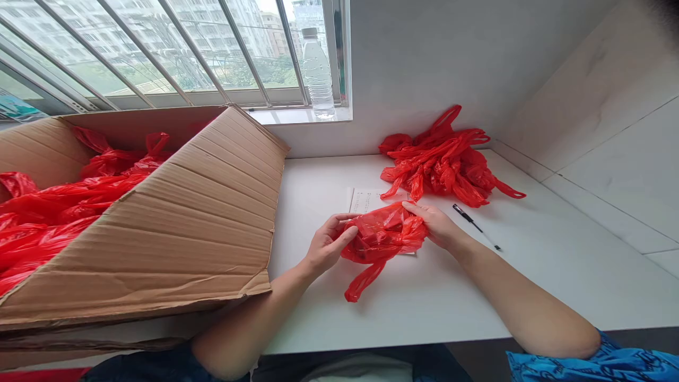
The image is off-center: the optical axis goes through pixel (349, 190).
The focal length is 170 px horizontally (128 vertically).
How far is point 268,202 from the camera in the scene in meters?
0.352

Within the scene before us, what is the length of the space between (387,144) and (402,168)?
161mm

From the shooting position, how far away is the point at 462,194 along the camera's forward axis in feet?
1.304

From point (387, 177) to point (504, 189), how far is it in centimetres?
28.5

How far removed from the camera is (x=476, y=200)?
382 millimetres

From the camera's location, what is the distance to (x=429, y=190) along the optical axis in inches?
17.44

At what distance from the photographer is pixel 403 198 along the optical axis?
17.50 inches

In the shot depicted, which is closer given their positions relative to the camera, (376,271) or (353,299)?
(353,299)

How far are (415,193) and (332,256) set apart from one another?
10.20 inches

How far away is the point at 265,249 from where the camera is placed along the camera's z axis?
28.5 centimetres

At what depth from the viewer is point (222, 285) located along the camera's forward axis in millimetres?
202

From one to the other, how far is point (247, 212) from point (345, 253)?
192mm

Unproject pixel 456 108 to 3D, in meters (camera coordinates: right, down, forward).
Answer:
(0.310, -0.316, 0.486)

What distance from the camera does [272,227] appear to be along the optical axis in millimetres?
325

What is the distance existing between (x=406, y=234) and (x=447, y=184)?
23.1cm

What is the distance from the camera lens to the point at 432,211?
1.006 ft

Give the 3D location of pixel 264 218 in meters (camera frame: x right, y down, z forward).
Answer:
(-0.164, 0.071, 0.320)

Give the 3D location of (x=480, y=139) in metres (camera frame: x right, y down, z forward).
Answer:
(0.418, -0.217, 0.536)

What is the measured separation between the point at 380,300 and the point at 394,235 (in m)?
0.152
